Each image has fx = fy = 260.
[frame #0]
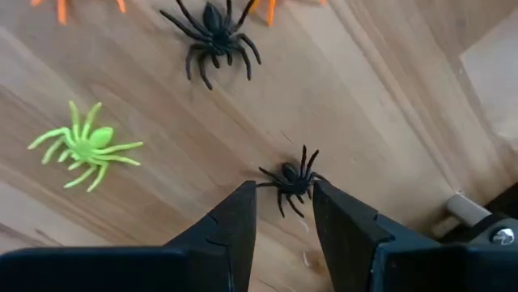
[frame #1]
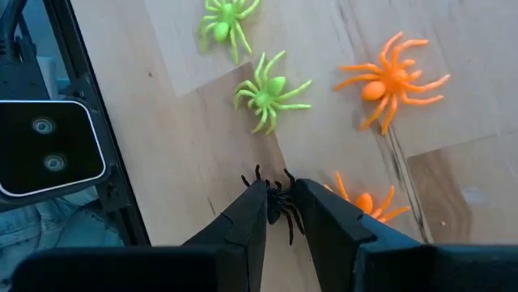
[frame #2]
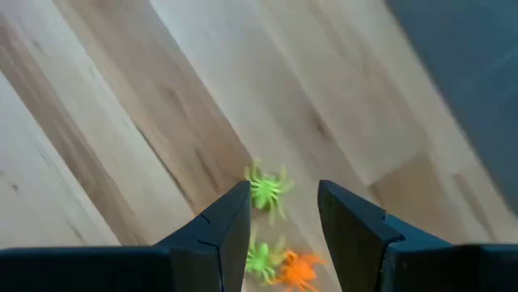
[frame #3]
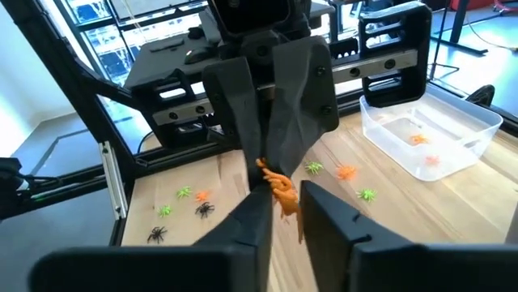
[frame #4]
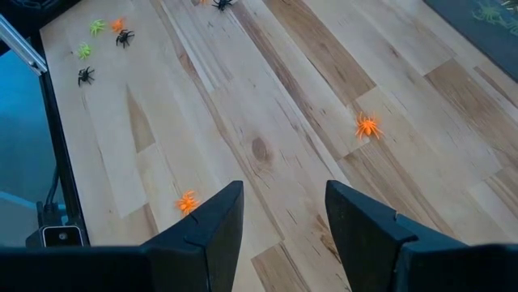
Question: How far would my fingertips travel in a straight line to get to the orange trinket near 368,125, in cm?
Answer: The orange trinket near 368,125 is 21.3 centimeters away.

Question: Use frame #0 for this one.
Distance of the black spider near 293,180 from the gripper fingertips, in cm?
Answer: 0.9 centimeters in a straight line.

